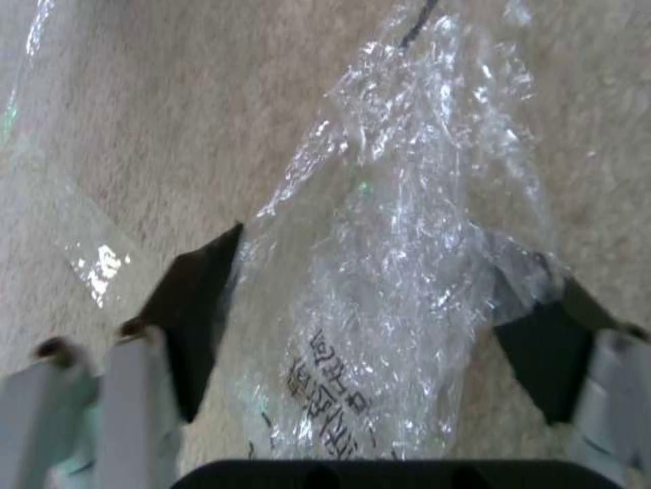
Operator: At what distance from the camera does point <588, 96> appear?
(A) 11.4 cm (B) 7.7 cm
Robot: A
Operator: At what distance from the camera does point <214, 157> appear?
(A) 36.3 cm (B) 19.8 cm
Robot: B
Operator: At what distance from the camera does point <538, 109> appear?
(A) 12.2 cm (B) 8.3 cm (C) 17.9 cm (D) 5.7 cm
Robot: A
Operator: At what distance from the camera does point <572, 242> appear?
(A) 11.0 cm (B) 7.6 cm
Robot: A
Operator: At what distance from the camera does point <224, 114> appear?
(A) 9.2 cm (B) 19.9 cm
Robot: B
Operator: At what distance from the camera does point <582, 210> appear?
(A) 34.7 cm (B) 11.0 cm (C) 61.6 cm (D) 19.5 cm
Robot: B
